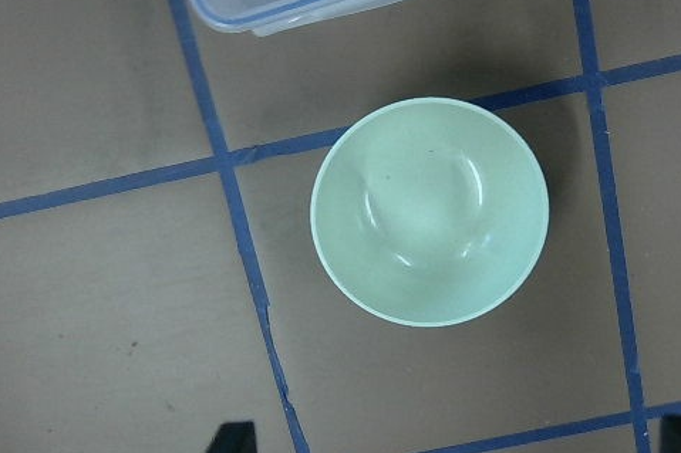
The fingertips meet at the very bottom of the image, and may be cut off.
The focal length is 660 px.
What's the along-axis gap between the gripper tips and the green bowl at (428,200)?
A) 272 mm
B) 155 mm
A)
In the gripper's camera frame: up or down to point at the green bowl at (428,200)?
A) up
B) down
A)
